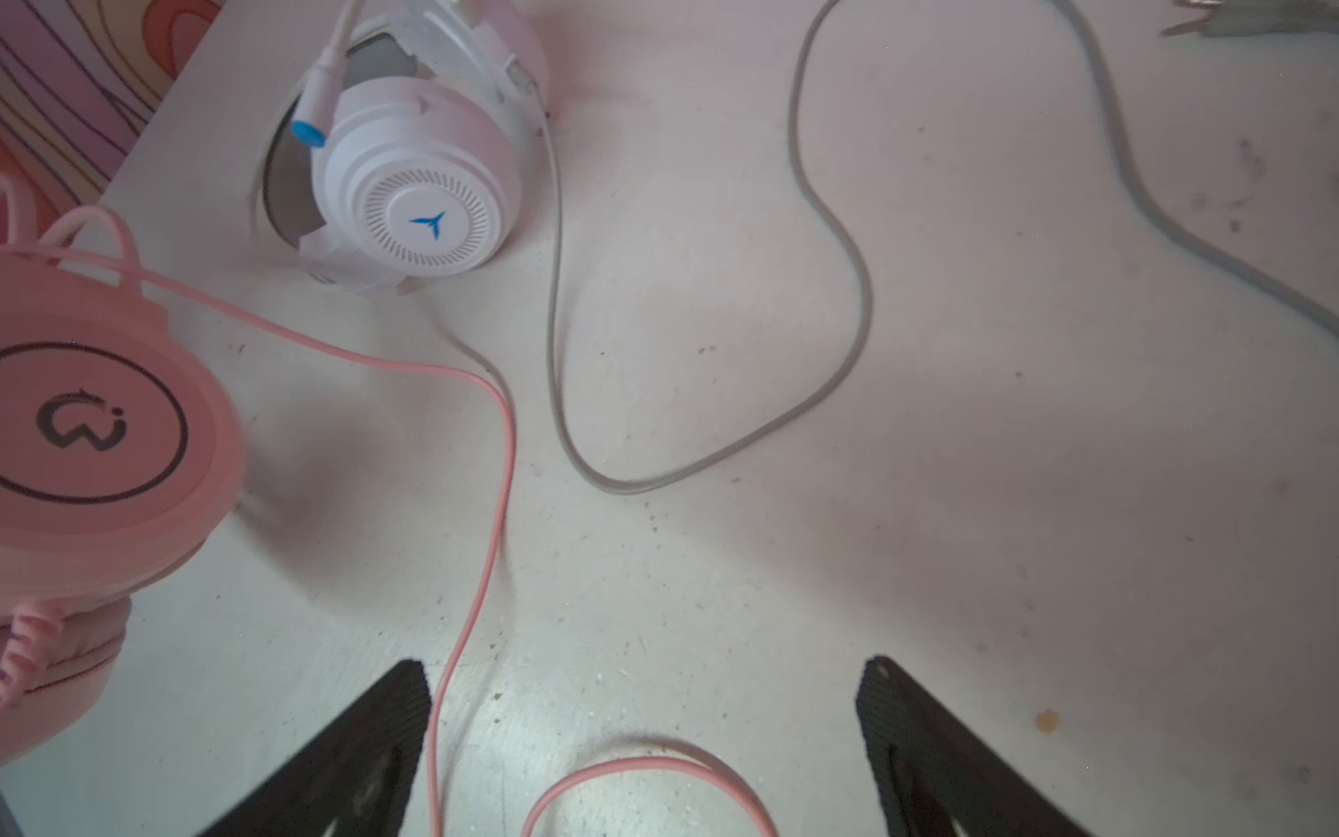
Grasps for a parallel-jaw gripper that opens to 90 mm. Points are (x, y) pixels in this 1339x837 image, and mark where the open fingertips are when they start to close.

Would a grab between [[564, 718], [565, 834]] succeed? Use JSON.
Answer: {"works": true}

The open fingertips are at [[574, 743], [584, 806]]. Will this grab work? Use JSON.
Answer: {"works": true}

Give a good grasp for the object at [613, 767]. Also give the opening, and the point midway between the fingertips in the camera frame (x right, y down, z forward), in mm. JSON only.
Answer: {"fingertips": [[583, 733], [596, 812]], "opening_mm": 27, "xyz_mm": [-22, 140, 197]}

